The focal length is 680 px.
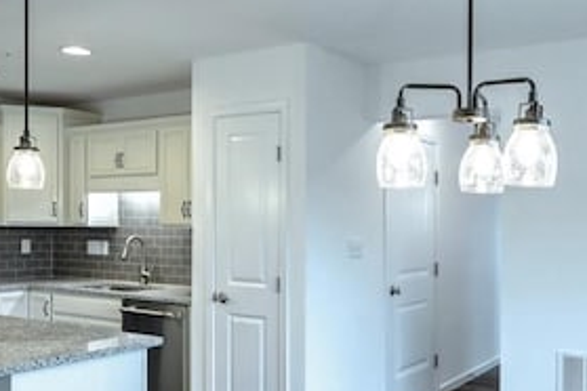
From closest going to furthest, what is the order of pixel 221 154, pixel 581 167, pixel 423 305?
1. pixel 581 167
2. pixel 221 154
3. pixel 423 305

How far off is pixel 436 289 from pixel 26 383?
3.43 metres

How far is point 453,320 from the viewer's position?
5.47 m

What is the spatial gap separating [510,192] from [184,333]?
2249 millimetres

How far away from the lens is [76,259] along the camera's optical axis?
6.04 metres

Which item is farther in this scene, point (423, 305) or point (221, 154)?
point (423, 305)

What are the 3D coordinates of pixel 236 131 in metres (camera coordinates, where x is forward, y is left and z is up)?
(4.15, 0.33, 0.38)

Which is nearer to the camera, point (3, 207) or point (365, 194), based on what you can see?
point (365, 194)

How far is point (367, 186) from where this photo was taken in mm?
4437

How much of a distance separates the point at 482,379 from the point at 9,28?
4.49 m

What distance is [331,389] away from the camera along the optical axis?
13.1 feet

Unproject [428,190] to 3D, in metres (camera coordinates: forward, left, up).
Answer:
(5.20, -1.06, 0.04)

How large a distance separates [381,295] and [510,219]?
1.10 metres

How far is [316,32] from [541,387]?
2.33 metres

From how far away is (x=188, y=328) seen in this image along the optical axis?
4.43 m

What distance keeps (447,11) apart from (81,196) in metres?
3.46

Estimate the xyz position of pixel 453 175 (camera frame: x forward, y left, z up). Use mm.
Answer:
(5497, -1332, 162)

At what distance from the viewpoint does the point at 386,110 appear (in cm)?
437

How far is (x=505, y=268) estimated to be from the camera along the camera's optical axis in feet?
12.5

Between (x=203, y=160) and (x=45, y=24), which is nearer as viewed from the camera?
(x=45, y=24)

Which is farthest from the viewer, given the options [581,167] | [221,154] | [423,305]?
[423,305]

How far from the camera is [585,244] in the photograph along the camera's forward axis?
3.53m

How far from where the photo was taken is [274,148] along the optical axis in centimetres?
398
